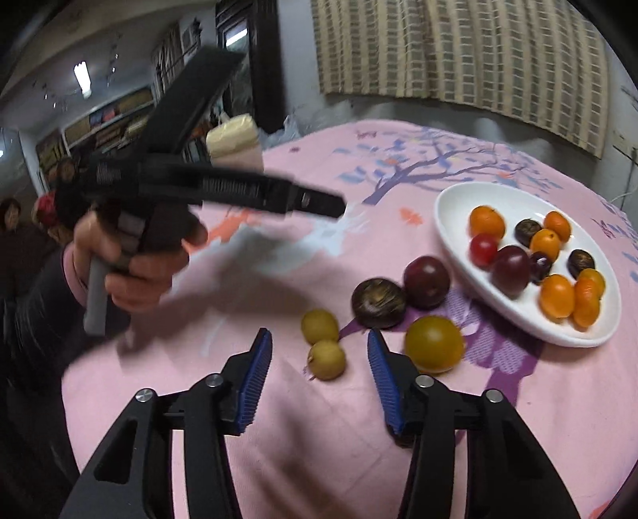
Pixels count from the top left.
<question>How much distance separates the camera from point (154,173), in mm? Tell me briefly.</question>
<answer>Seen from the camera, point (154,173) lies at a depth of 90 millimetres.</answer>
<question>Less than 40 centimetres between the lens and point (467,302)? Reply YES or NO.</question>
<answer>YES.</answer>
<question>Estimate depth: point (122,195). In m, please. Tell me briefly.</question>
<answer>Point (122,195) is at a depth of 0.090 metres.</answer>
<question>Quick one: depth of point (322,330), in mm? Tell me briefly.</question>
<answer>The camera sees point (322,330) at a depth of 158 millimetres.</answer>
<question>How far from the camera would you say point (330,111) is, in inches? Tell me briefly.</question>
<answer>Measured from the camera, point (330,111) is 47.3 inches away.</answer>
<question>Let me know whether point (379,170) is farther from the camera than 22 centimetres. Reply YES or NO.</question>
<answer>YES.</answer>
